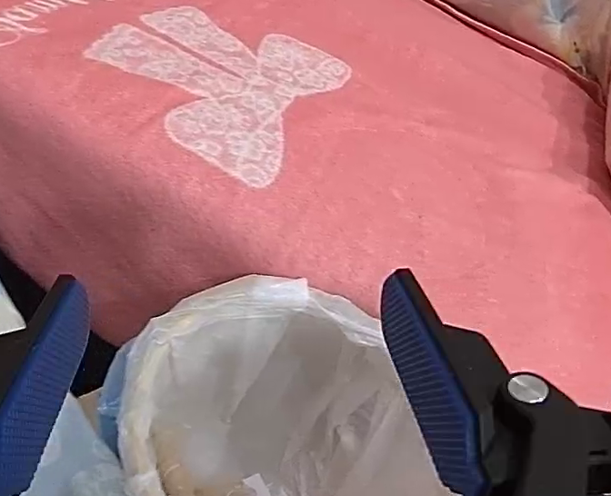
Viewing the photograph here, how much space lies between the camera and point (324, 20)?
682 millimetres

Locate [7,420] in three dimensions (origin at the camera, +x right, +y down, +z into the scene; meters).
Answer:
(-0.045, 0.030, 0.077)

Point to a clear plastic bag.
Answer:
(349,415)

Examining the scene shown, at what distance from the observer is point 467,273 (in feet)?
1.57

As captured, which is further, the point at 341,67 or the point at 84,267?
the point at 341,67

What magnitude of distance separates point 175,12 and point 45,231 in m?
0.28

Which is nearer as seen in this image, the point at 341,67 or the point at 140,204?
the point at 140,204

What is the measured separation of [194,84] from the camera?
0.49m

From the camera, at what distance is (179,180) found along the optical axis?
1.374 feet

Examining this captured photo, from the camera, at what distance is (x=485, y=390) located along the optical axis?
3.58 inches

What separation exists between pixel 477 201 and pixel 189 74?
1.028 feet

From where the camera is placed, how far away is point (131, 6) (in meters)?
0.54

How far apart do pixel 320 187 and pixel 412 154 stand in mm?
137

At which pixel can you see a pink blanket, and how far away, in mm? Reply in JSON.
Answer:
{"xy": [322, 133], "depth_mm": 526}

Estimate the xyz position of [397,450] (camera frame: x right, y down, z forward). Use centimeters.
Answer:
(7.8, 16.7, 43.4)

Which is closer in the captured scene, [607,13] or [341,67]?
[341,67]

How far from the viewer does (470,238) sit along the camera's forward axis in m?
0.51

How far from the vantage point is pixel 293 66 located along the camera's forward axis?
58.3cm

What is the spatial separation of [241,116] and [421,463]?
1.105 feet
